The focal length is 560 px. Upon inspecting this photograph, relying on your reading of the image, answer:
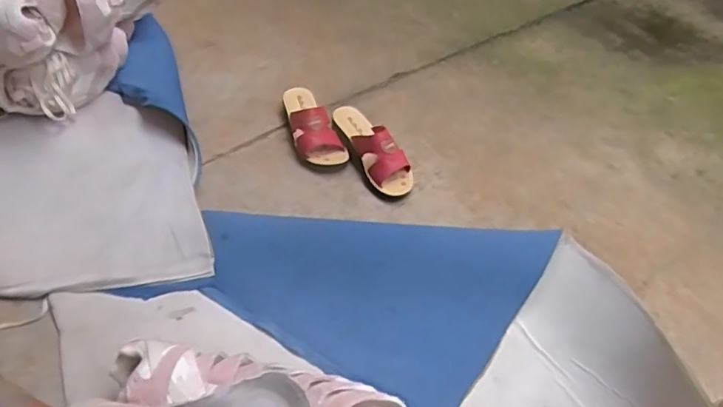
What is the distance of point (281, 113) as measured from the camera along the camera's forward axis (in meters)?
1.127

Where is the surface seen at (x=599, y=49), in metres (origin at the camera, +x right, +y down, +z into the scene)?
(0.586, -0.377, 1.375)

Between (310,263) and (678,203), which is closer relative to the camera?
(310,263)

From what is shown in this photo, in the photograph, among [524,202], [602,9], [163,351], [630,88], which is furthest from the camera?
[602,9]

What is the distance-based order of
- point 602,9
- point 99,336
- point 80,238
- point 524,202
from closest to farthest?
point 99,336 → point 80,238 → point 524,202 → point 602,9

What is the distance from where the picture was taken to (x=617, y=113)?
122.1cm

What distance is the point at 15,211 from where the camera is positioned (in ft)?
3.174

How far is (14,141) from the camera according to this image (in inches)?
41.62

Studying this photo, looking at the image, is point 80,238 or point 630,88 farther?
point 630,88

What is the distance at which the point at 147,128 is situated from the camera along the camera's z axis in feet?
3.344

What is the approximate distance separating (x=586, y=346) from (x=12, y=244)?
91.8 centimetres

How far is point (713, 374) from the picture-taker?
84.3 centimetres

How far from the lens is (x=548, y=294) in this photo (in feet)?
2.840

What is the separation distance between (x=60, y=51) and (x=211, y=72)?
11.57 inches

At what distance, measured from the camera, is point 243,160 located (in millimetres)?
1066

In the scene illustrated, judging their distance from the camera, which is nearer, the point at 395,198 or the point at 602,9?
the point at 395,198

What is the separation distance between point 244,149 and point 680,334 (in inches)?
32.11

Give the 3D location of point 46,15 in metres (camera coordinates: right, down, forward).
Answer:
(-0.548, -0.326, 0.973)

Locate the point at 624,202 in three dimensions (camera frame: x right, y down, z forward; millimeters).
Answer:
(497, -2, 1058)

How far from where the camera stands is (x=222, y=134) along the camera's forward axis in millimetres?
1092

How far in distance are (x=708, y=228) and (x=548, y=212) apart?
0.305 metres

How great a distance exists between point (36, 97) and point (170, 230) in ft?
1.281

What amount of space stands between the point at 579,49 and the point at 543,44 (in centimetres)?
8.9
